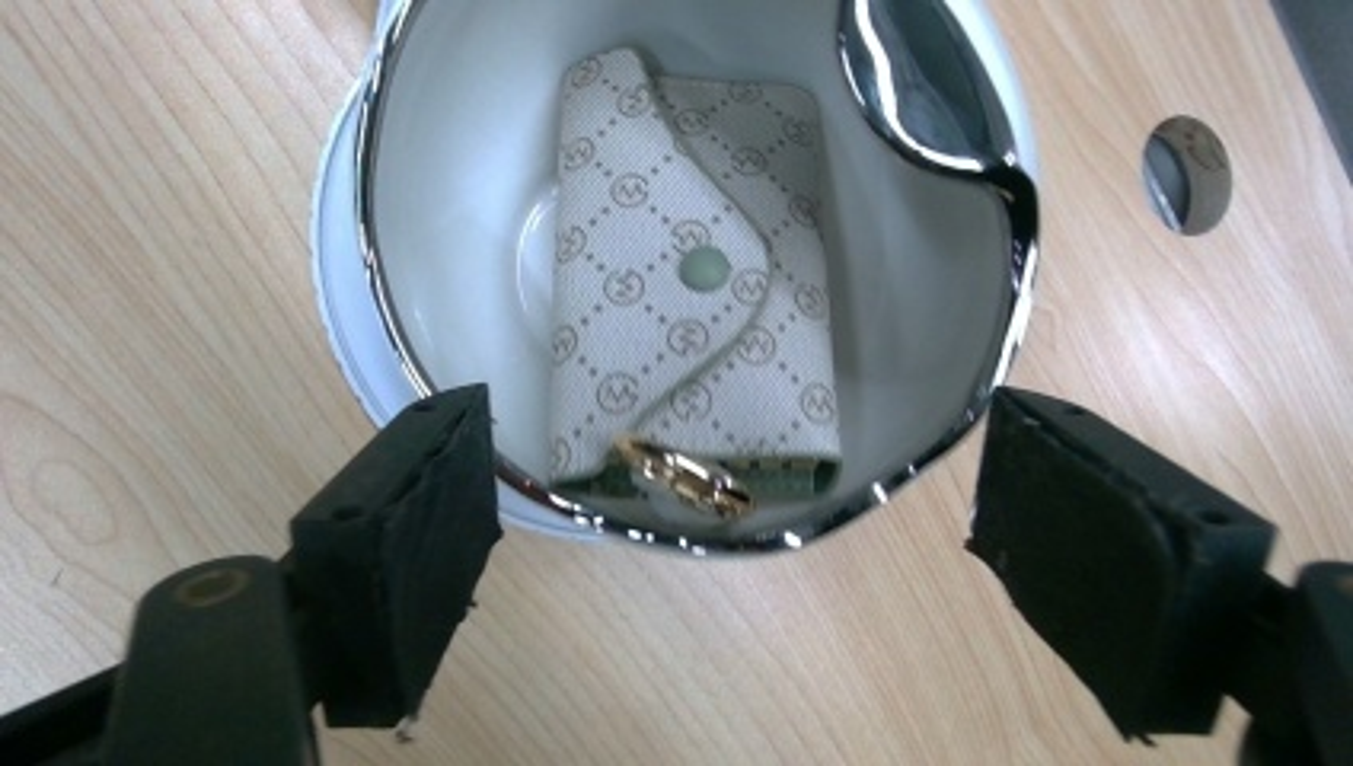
Input: Tell me the distance from the camera to the small patterned pouch.
A: 25.7 cm
B: 14.6 cm
C: 45.5 cm
D: 80.5 cm
Output: B
Input: I'm wondering whether the small patterned pouch is less wide than 3 cm.
A: Yes
B: No
Output: B
Input: Camera-to-chrome-rimmed white bowl range?
A: 3.5 cm
B: 6.9 cm
C: 27.1 cm
D: 13.7 cm
Output: D
